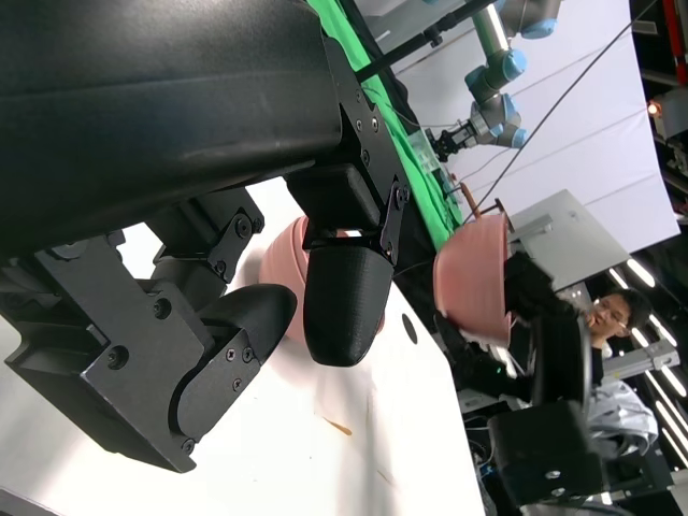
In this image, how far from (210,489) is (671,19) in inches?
160.95

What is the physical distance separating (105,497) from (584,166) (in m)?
2.755

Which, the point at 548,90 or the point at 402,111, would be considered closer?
the point at 402,111

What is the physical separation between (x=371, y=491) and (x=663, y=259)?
488.9 cm

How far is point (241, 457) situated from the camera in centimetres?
25.8

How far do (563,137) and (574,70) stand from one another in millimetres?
343

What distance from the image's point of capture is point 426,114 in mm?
2060

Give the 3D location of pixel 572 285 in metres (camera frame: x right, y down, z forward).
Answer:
(0.819, 0.101, 1.560)

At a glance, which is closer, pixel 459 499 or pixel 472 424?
pixel 459 499

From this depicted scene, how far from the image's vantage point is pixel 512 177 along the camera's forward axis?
246.2cm

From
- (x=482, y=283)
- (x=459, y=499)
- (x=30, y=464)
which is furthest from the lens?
(x=459, y=499)

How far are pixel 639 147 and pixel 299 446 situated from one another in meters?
2.758

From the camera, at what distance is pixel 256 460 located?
0.268 m

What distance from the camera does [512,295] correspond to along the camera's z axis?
1.125 feet

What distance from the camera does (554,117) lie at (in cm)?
227.9

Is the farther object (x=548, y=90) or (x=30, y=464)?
(x=548, y=90)

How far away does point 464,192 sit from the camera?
57.83 inches

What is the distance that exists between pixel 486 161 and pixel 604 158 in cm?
71.4

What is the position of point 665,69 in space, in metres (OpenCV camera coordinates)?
(2.557, -1.530, 3.415)

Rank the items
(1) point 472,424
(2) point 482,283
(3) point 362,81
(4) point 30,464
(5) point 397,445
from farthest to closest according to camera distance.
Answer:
(1) point 472,424
(3) point 362,81
(5) point 397,445
(2) point 482,283
(4) point 30,464

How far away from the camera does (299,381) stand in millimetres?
357

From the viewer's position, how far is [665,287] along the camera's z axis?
4.122 m

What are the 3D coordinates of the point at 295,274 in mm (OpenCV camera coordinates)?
(-41, 12, 321)
